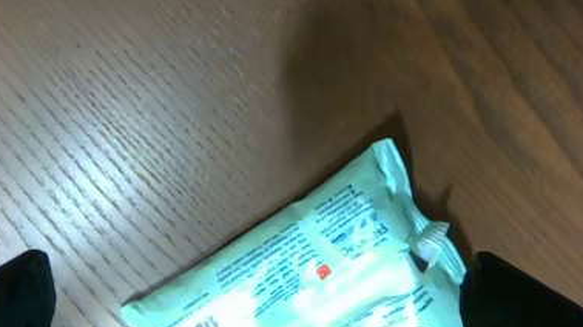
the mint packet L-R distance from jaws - Right: 17 mm
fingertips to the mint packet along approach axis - 73 mm
